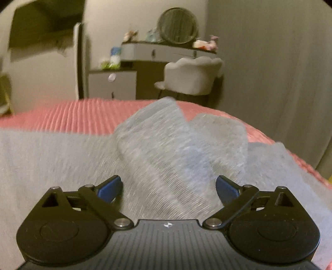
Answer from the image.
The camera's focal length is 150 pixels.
Q: I'd like the distance from the camera to the white chair located at (191, 77). I need it in metres. Answer in JSON.
A: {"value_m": 1.059}
Q: distance from camera to the surface at (284, 155), in metres? Answer in JSON.
A: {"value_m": 0.272}
Q: is the surface at (278, 137) behind the surface at (64, 80) depth-wise
Answer in JSON.
A: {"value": false}
Q: Give me the direct distance from the white chair located at (191, 77) to the surface at (121, 24). I need it in metres. Answer in JSON.
A: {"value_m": 0.914}
Q: Based on this photo, what's the distance between the surface at (64, 80) and the surface at (149, 15), in metres? Answer in JSON.
A: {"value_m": 1.102}
Q: Tell me how far into the scene the surface at (134, 79) sits, measured from the camera. I need it in metres. Answer in JSON.
A: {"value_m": 1.166}
Q: please estimate depth for the surface at (121, 24)
I need it in metres. Answer in JSON.
A: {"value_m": 1.143}
